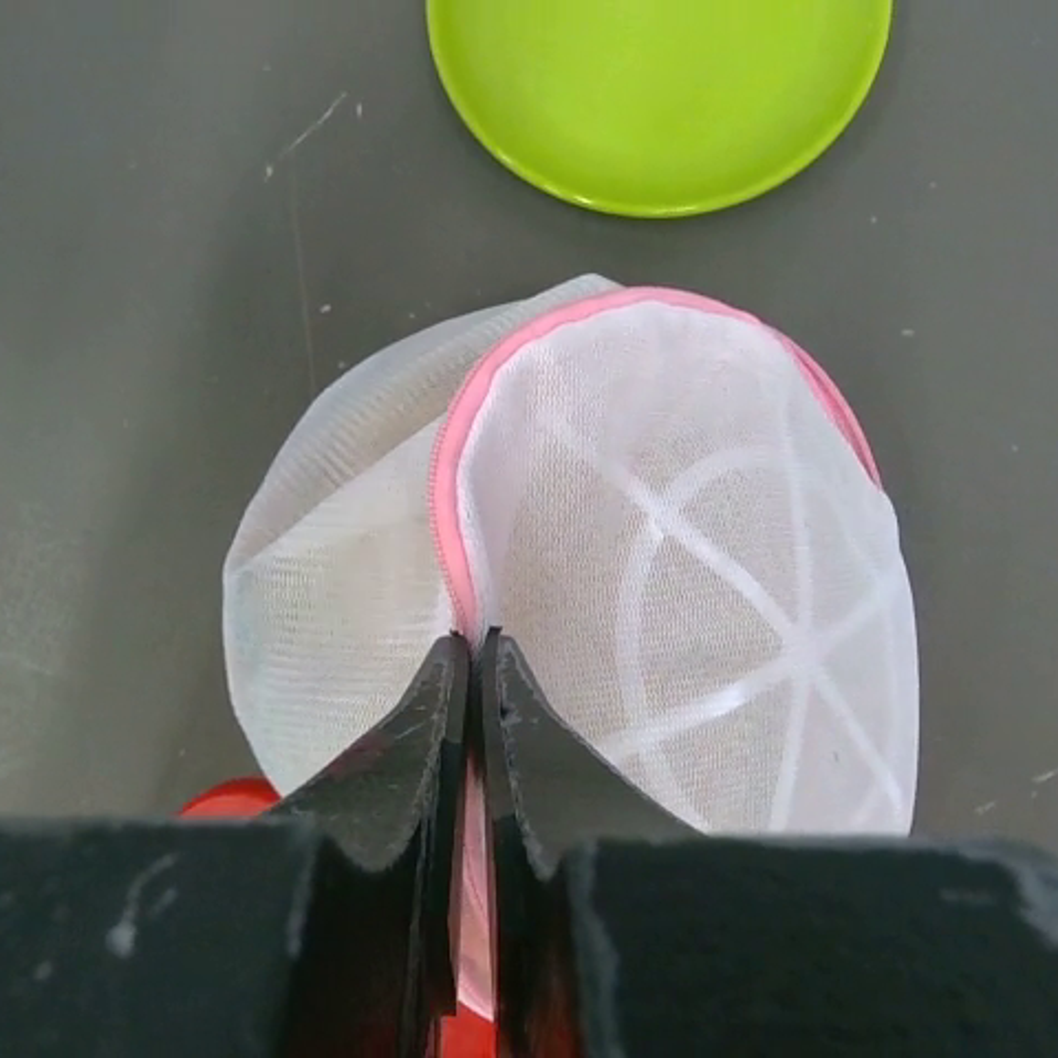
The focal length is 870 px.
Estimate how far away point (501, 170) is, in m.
0.297
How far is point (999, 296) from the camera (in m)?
0.287
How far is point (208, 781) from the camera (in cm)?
28.7
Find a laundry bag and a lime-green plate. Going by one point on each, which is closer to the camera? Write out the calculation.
Laundry bag: pixel (596, 468), depth ~ 18.2 cm
Lime-green plate: pixel (640, 109), depth ~ 28.9 cm
Depths: 18.2 < 28.9
Closer to the camera: laundry bag
